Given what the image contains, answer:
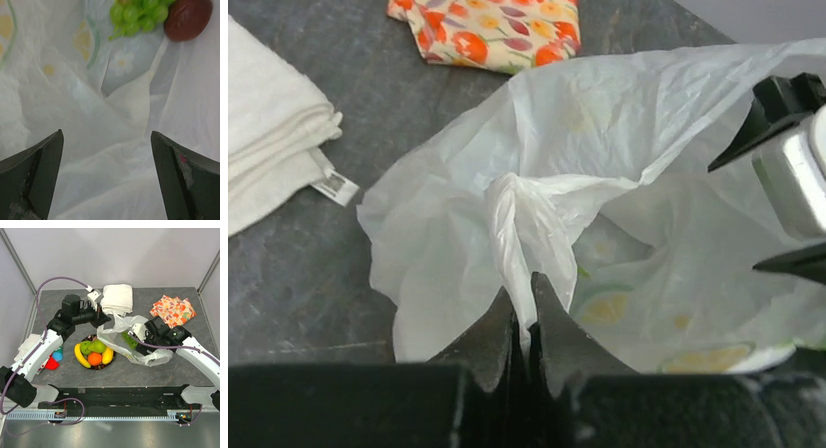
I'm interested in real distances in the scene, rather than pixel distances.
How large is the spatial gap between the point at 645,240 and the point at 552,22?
0.927 feet

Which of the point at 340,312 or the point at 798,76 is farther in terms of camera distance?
the point at 340,312

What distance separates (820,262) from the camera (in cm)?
26.5

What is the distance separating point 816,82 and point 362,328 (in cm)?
37.9

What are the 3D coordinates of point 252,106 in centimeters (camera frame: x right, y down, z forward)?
(-24.5, -10.5, 40.2)

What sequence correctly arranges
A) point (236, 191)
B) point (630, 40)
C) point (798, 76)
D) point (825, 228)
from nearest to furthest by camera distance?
point (825, 228) < point (798, 76) < point (236, 191) < point (630, 40)

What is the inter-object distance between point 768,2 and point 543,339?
718 millimetres

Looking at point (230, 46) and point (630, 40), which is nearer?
point (230, 46)

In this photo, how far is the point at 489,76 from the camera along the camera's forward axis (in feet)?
1.738

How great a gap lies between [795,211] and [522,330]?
134 mm

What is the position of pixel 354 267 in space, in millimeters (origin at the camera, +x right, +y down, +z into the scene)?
(-158, 39, 414)

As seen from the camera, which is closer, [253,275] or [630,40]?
[253,275]

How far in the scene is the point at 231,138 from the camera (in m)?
0.382

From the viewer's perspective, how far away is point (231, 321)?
375mm

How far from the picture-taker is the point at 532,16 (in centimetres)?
53.9

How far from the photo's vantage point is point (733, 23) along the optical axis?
674 millimetres

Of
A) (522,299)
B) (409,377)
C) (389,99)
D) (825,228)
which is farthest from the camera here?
(389,99)

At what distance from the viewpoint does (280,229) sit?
411mm

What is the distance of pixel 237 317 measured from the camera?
0.377 m

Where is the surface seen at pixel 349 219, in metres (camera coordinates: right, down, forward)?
(-0.168, -0.004, 0.429)

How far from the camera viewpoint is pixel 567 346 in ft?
0.288

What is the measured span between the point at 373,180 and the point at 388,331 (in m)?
0.151

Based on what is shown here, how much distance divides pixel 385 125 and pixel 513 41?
170 mm
